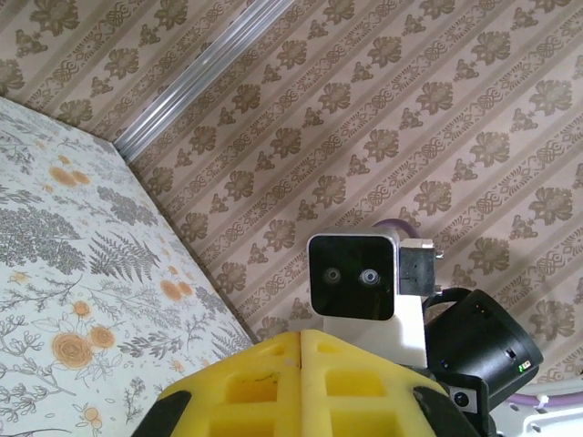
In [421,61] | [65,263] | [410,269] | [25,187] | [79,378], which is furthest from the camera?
[421,61]

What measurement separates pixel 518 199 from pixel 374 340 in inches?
23.20

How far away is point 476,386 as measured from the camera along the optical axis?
0.157 m

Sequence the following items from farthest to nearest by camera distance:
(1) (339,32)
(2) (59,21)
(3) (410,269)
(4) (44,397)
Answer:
(1) (339,32), (2) (59,21), (4) (44,397), (3) (410,269)

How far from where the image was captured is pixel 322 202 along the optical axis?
71.0 centimetres

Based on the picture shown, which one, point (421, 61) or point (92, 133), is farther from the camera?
point (92, 133)

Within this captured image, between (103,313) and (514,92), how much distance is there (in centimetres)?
75.5

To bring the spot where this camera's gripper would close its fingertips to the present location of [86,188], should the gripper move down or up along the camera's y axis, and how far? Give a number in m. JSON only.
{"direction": "up", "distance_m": 0.085}

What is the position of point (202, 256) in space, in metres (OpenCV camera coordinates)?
(-0.198, 0.080, 0.763)

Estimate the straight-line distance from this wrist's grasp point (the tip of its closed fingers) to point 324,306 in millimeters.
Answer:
81

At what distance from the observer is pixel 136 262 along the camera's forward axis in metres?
0.534

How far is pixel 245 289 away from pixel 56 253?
1.240 feet

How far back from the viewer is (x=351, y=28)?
73.4 centimetres

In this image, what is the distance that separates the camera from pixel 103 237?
1.679 ft

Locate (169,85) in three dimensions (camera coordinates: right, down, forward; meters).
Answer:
(-0.278, -0.299, 0.786)

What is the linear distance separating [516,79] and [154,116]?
0.744 meters

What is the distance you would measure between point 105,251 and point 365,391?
1.658ft

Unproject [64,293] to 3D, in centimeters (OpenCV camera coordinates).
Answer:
(-25.0, 8.1, 38.2)

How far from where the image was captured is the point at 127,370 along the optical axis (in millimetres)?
376

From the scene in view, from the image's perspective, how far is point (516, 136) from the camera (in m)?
0.639

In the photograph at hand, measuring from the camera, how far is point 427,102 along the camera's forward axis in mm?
684

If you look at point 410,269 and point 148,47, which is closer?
point 410,269

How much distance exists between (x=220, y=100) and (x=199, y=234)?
0.993ft

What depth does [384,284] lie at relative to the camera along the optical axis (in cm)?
16.3

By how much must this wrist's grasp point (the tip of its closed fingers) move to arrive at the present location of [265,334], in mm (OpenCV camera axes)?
(-60, 197, 615)

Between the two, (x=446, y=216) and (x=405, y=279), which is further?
(x=446, y=216)

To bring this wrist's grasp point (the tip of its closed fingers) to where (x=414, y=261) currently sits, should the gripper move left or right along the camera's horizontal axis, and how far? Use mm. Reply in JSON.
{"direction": "right", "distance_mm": 52}
